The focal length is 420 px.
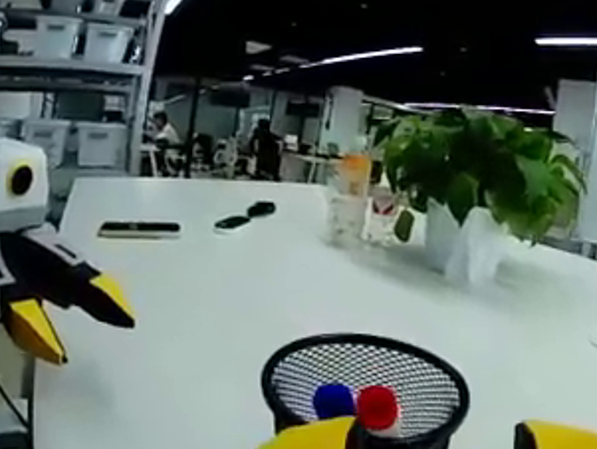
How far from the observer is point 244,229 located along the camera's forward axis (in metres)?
0.910

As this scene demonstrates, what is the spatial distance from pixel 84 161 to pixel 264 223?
1.726 meters

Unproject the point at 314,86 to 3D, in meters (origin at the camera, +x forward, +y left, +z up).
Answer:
(5.617, -0.152, 1.894)

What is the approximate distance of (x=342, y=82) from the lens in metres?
5.576

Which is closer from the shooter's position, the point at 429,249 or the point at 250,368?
the point at 250,368

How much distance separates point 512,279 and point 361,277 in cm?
30.3

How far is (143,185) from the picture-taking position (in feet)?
4.737

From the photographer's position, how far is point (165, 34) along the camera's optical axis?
4.587m

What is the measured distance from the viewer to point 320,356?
207 millimetres

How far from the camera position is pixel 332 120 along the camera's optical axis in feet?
17.598

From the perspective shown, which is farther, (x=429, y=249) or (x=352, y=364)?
(x=429, y=249)

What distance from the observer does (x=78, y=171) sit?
2112 mm

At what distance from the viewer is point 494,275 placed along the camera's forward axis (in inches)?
28.25

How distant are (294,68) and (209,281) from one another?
18.063ft

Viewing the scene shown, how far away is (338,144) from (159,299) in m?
5.066

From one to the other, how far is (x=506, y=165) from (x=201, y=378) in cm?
51.3

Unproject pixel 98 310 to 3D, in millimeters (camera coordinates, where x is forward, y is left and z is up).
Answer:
(285, 154, -60)

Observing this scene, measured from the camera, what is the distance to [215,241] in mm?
785

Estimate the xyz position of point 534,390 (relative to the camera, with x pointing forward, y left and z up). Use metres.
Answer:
(0.321, -0.210, -0.157)

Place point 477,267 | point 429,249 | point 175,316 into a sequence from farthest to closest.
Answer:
point 429,249 → point 477,267 → point 175,316

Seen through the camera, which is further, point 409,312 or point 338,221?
point 338,221

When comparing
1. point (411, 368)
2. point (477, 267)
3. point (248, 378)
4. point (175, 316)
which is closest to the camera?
point (411, 368)

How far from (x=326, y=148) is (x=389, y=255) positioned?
4736 mm
